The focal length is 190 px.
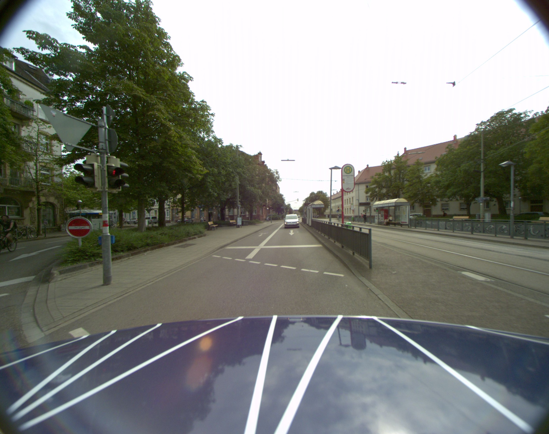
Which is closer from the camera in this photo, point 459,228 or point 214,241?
point 214,241

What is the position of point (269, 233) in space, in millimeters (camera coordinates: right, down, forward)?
(-544, 1327, 18109)

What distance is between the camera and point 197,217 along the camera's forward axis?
4801 centimetres

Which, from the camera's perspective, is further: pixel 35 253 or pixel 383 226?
pixel 383 226

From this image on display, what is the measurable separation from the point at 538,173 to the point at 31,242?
4352cm

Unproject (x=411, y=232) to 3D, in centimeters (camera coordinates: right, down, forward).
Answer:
(1045, 104, 1481)

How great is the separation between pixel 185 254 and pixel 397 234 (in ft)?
45.7

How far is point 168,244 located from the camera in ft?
31.4

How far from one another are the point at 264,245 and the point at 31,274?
28.1 ft

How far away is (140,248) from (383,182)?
56217 mm

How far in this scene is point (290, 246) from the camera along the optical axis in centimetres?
960

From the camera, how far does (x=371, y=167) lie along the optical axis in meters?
56.8

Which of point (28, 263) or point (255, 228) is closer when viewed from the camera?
point (28, 263)

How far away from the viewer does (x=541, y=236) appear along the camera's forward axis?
9.00 m

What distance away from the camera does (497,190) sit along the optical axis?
2122 centimetres

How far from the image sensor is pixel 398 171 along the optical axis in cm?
4247

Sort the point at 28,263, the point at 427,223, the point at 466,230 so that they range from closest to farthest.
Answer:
the point at 28,263 < the point at 466,230 < the point at 427,223

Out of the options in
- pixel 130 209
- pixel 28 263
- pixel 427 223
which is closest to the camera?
pixel 28 263

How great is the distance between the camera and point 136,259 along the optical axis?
7.39 m

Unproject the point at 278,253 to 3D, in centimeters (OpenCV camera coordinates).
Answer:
(11, 156, 870)

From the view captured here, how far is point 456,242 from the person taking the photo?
974cm

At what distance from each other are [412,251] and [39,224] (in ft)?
109

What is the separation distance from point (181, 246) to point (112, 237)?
339 centimetres
